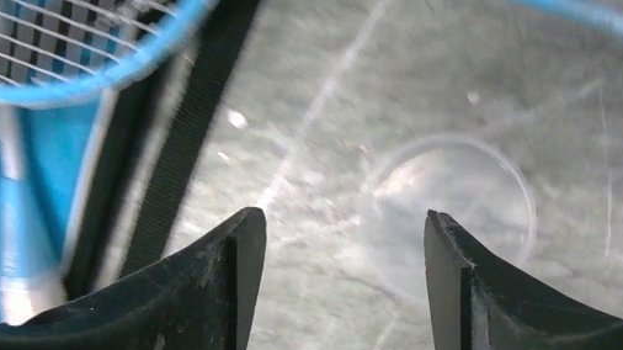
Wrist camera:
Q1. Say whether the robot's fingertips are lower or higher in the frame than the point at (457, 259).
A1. higher

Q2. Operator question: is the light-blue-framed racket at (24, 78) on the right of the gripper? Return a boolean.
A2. false

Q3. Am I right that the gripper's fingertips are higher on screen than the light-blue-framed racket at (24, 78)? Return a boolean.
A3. false

